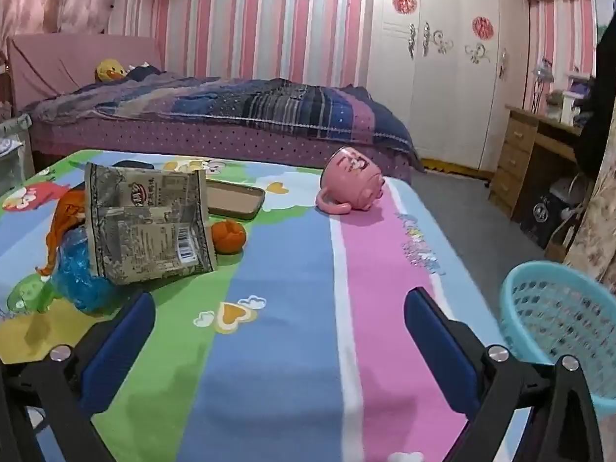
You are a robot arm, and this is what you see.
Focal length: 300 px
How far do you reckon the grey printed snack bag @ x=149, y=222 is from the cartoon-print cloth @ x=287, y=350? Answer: 15.2 cm
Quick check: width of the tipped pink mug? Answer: 8.6 cm
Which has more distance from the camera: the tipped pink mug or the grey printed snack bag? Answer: The tipped pink mug
